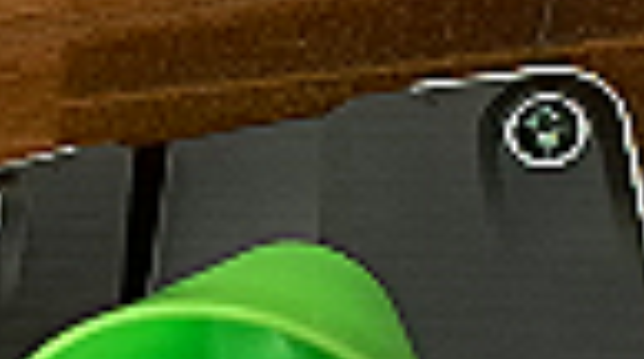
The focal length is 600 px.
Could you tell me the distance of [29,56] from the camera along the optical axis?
100.7cm

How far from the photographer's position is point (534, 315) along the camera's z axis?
41.8 centimetres

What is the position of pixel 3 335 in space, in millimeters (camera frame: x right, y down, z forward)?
(-304, 150, 576)

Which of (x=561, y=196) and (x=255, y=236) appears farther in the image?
(x=255, y=236)

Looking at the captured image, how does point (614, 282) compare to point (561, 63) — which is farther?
point (561, 63)

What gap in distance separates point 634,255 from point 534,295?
70 mm

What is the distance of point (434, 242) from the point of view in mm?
451

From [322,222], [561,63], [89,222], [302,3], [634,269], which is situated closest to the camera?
[634,269]

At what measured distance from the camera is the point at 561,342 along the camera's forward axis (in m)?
0.409

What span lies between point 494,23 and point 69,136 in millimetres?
655

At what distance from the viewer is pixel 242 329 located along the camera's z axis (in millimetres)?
167

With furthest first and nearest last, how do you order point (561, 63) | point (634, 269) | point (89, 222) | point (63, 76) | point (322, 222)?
point (63, 76), point (561, 63), point (89, 222), point (322, 222), point (634, 269)

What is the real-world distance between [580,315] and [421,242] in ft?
0.397

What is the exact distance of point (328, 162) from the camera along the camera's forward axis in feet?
1.649

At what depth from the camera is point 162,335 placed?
153 millimetres

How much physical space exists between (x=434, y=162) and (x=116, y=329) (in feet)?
1.168

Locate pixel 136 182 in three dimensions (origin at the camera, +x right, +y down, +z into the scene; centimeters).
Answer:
(-17.6, 0.3, 57.2)

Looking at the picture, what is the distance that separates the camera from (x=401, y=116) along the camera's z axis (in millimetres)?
486

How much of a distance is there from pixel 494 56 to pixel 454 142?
31.8 cm

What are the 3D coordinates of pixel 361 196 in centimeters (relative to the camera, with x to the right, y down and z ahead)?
(3.2, 1.3, 48.3)

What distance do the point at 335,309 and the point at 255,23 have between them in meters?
0.770

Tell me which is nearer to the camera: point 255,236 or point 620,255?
point 620,255

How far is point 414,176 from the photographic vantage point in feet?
1.538
